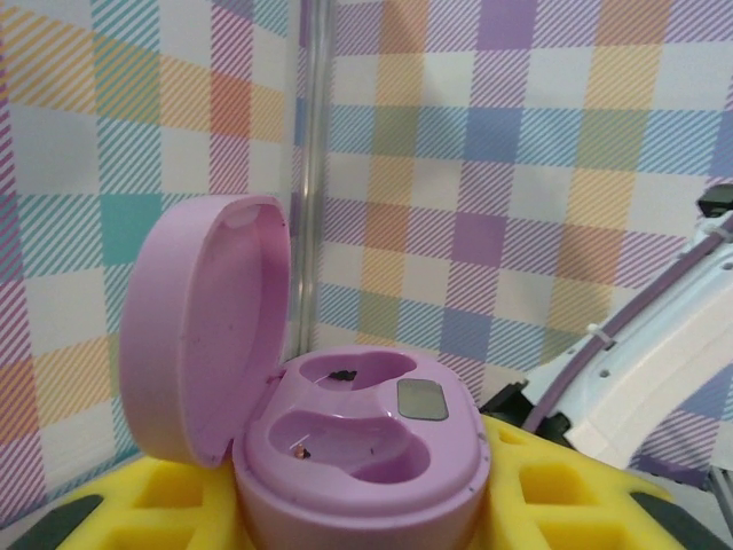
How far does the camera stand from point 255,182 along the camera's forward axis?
77.5 centimetres

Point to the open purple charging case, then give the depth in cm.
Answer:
[356,453], 7.0 cm

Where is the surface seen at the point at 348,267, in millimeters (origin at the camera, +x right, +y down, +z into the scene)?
(-23, -18, 912)

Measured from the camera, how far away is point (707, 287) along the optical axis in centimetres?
25.1

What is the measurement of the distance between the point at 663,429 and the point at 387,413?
81.6 centimetres

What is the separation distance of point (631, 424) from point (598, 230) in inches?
20.57

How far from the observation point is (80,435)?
0.553 metres

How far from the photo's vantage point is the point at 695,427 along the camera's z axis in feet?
2.238

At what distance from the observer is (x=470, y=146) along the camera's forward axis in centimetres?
76.8

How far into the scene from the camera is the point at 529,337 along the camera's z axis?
775 mm

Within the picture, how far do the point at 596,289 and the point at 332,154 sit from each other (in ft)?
1.745

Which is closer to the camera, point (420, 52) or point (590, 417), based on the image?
point (590, 417)

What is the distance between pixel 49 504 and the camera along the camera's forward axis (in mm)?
521

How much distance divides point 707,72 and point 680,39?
59 millimetres

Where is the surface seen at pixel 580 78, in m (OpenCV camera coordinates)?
(0.336, -0.302, 0.681)

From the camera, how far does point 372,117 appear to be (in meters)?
0.835

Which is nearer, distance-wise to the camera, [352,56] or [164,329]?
[164,329]

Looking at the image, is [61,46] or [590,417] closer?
[590,417]
